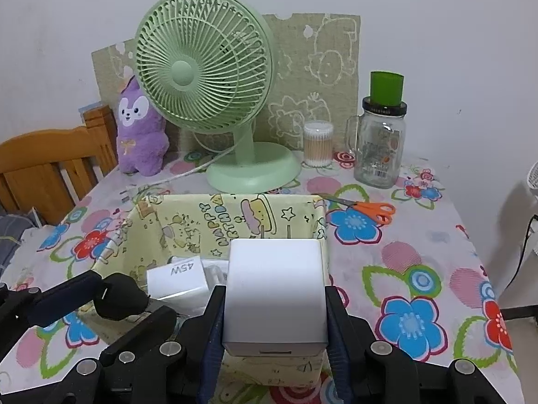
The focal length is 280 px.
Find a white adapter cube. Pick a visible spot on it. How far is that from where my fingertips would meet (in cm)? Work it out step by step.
Where the fingertips would meet: at (276, 301), depth ≈ 12.9 cm
White adapter cube: at (275, 290), depth ≈ 10.5 cm
Ahead = object depth - fingertip depth = 10.5 - 12.9 = -2.4 cm
Right of the fingertips ≈ -0.1 cm
Down from the fingertips ≈ -1.1 cm
Distance = √(ahead² + right² + down²) = √((-2.4)² + (-0.1)² + (-1.1)²) = 2.6 cm
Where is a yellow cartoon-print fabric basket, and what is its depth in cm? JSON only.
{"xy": [162, 228], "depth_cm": 31.3}
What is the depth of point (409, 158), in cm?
53.5
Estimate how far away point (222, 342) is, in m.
0.097
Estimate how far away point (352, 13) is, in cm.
39.8
